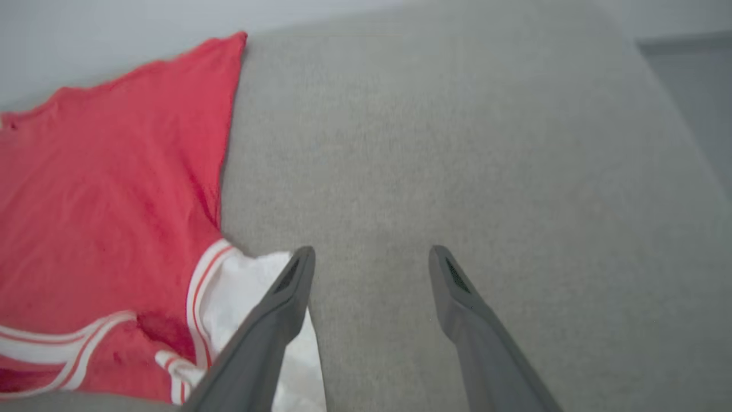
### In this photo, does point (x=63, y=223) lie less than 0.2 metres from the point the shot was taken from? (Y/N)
N

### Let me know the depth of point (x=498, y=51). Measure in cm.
~29.2 centimetres

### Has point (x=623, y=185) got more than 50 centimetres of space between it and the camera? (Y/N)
N

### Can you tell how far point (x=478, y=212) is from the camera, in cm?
~21.3 centimetres

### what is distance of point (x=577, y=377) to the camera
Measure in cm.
~16.6 centimetres

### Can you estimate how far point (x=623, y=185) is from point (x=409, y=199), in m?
~0.163 metres

